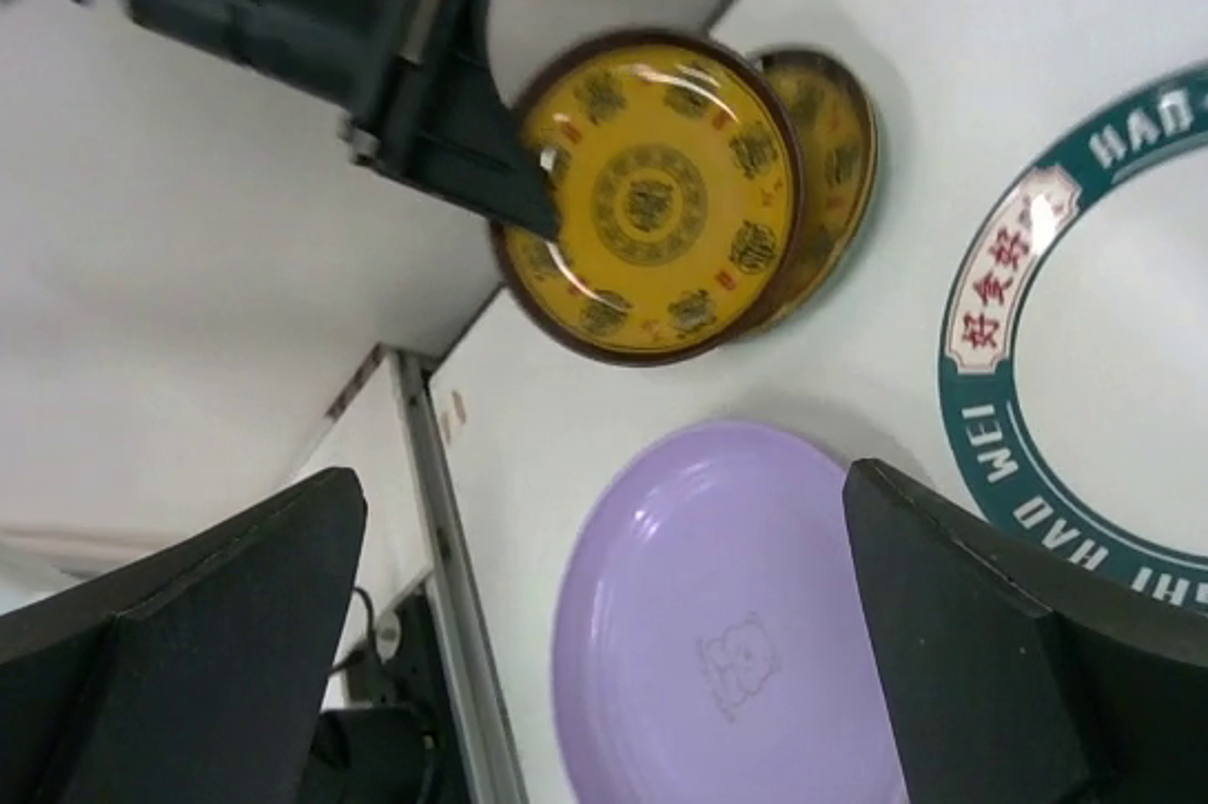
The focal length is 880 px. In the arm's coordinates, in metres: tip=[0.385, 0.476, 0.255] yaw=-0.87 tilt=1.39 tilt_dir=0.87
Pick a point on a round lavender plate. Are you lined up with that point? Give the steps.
Round lavender plate: pixel (730, 672)
Where the gripper would land if it went straight down: (1052, 623)
Offset right in the picture ~ -0.140 m
Offset up in the picture ~ -0.001 m
Picture right, in the arm's axes = (cos(yaw), sin(yaw)) = (cos(-0.87), sin(-0.87)) = (0.645, -0.764)
Picture up, in the arm's axes = (-sin(yaw), cos(yaw)) = (0.764, 0.645)
Move = offset right * picture right + offset up * picture up = -0.140 * (0.645, -0.764) + (-0.001) * (0.764, 0.645) = (-0.091, 0.106) m
Goal = tip + move = (0.385, 0.476) + (-0.091, 0.106) = (0.294, 0.582) m
Distance to move = sqrt((-0.091)**2 + 0.106**2) = 0.140 m
Lined up (within 0.02 m)? 0.140 >= 0.02, so no
